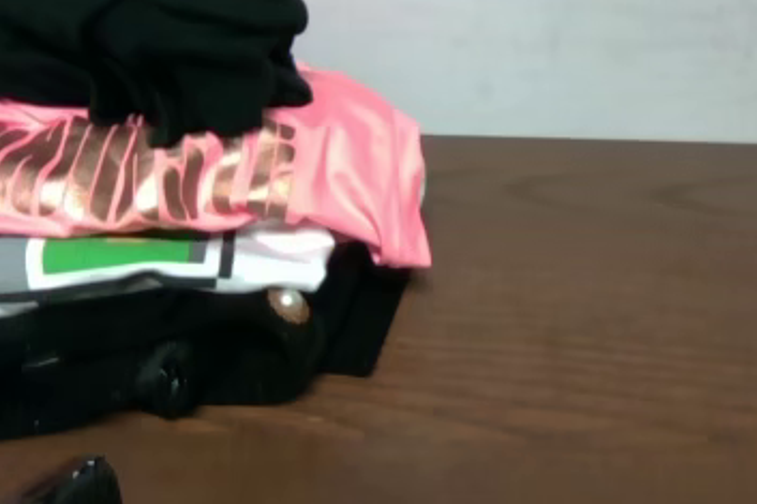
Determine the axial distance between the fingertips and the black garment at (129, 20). Around 23.2 cm forward.
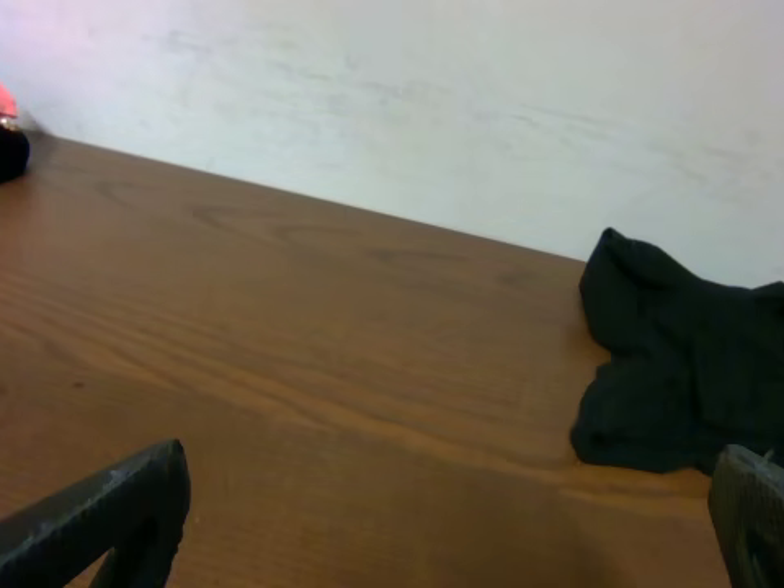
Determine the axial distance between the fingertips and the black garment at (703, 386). Around 25.1 cm forward.
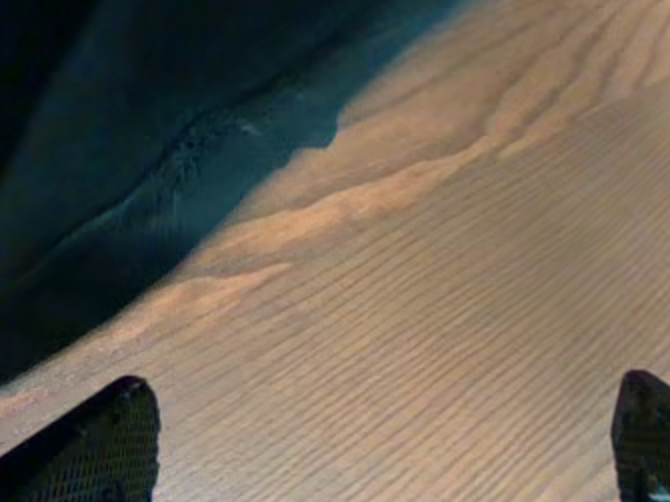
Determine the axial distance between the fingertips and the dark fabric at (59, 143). Around 15.1 cm forward.
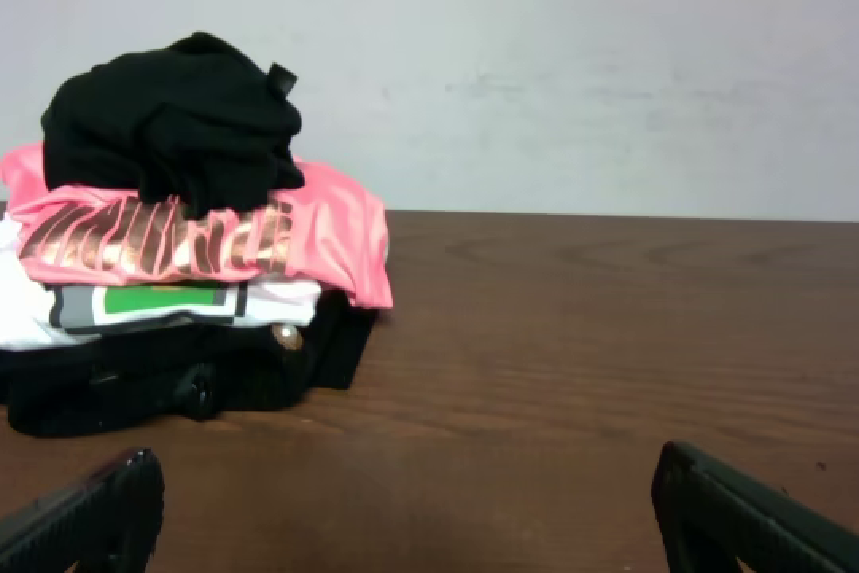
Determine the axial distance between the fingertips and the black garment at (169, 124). Around 23.2 cm forward.
